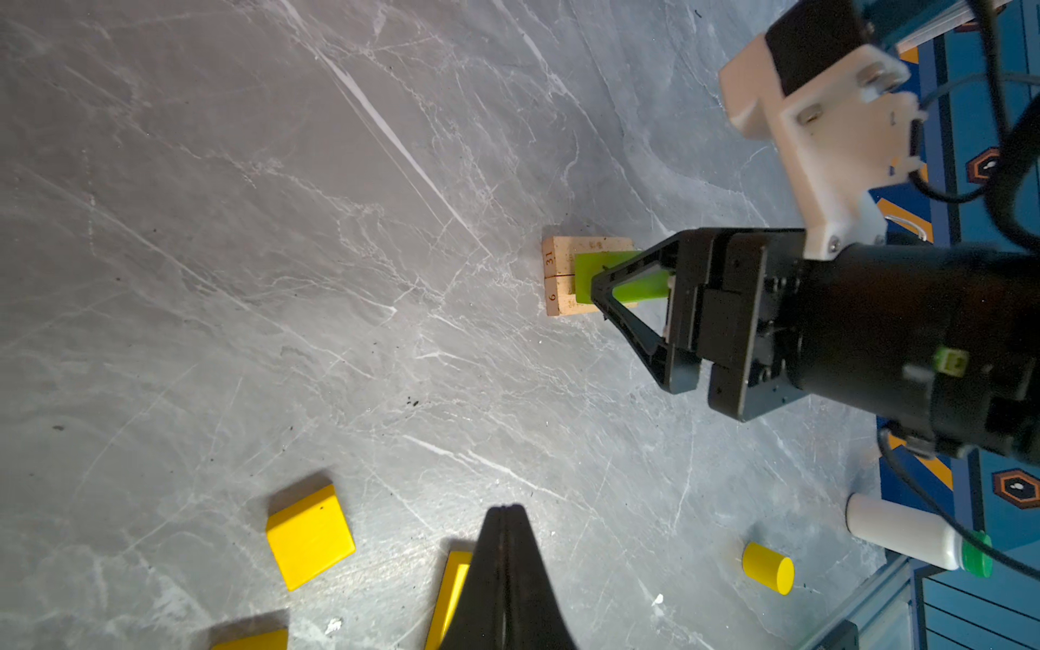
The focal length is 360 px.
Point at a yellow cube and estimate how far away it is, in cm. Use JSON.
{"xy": [309, 533], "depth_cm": 16.9}
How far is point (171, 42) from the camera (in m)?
0.163
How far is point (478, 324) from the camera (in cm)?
22.9
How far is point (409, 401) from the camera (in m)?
0.207
